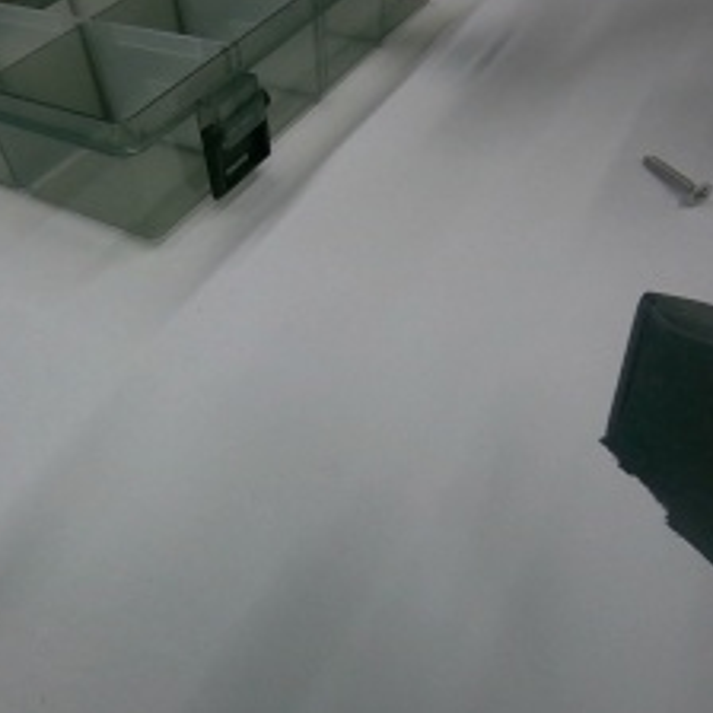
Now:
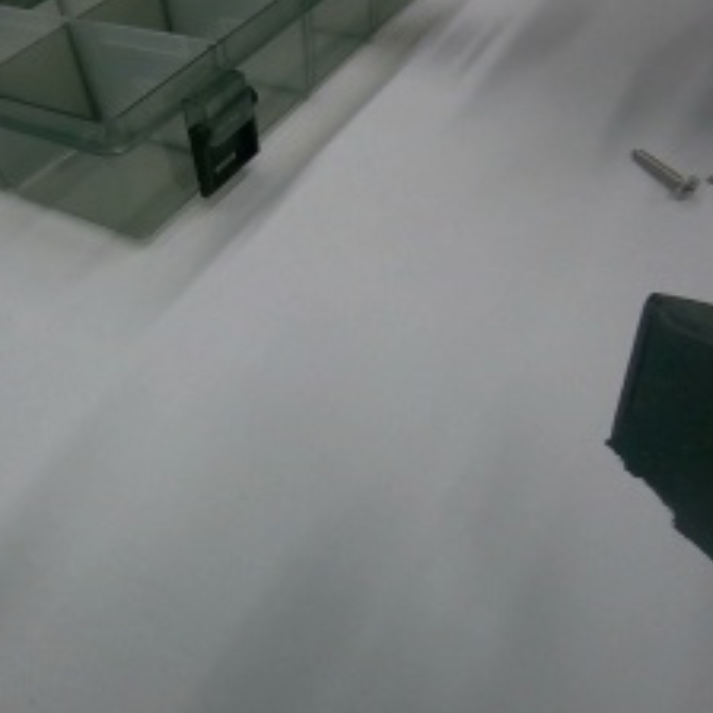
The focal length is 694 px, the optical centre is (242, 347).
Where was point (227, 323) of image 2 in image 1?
[237, 324]
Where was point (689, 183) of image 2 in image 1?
[701, 189]
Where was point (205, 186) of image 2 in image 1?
[216, 187]
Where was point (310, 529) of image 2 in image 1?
[319, 532]
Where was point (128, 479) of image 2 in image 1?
[138, 479]
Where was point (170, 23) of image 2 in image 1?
[182, 25]
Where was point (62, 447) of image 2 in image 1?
[71, 446]
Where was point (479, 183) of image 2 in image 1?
[490, 187]
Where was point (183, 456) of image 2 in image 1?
[192, 457]
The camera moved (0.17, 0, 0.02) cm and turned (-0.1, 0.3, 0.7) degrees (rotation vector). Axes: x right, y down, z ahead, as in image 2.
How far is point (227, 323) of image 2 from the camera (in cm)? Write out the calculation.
In image 1: (237, 324)
Lens distortion: small
With the camera's turn undone = (237, 324) rotated by (0.1, -0.3, -0.7) degrees = (233, 323)
Parallax in x = 233 − 227 = 6 px, too small to triangulate
Depth ≈ 18.6 cm
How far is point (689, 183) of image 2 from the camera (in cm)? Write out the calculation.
In image 1: (701, 189)
Lens distortion: small
With the camera's turn undone = (701, 189) rotated by (0.1, -0.3, -0.7) degrees = (694, 183)
Parallax in x = 694 − 689 = 5 px, too small to triangulate
Depth ≈ 19.5 cm
